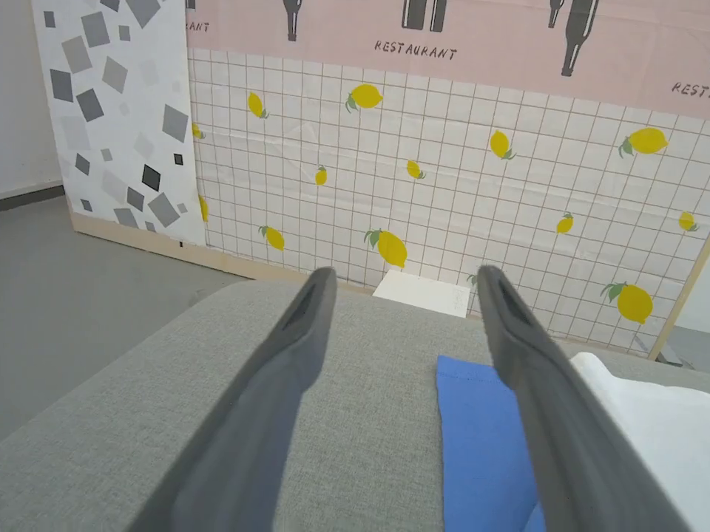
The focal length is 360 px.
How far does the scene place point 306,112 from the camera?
87.7 centimetres

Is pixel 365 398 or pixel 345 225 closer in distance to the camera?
pixel 365 398

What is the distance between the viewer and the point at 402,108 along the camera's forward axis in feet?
2.610

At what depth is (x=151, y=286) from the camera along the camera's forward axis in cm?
112.6

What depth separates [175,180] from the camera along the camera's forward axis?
3.597 feet

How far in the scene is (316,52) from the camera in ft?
2.654

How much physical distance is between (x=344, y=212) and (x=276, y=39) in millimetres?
426

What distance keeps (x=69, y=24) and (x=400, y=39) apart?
922mm

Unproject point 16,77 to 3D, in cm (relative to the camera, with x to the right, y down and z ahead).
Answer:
(-125.0, -69.4, 136.7)

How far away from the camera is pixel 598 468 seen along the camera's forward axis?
6.6 centimetres

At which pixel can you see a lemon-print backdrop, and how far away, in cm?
(437, 185), 84.0 cm

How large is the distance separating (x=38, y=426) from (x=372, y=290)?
31.56 inches

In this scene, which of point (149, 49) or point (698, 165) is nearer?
point (698, 165)

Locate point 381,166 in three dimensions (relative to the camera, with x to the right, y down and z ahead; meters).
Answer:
(0.062, -0.241, 0.869)

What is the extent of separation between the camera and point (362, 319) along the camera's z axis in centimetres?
41.0

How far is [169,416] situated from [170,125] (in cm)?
96.0

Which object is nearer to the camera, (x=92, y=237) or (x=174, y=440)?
(x=174, y=440)

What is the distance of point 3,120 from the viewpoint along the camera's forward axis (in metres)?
1.380
